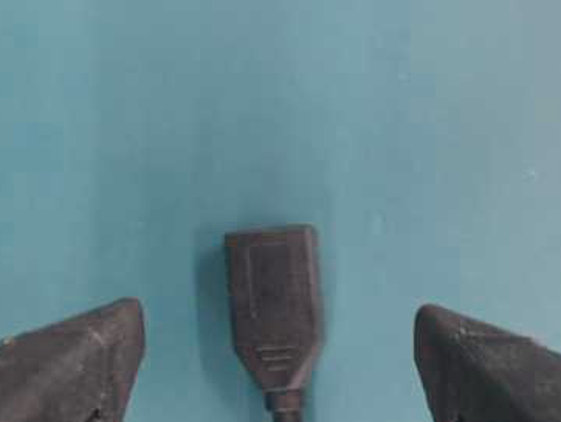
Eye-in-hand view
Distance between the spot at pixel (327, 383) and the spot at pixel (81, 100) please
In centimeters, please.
7.6
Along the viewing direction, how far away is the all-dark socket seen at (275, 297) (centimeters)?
18.6
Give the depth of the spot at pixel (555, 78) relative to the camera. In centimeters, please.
19.9
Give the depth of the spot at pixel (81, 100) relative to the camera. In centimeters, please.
20.1
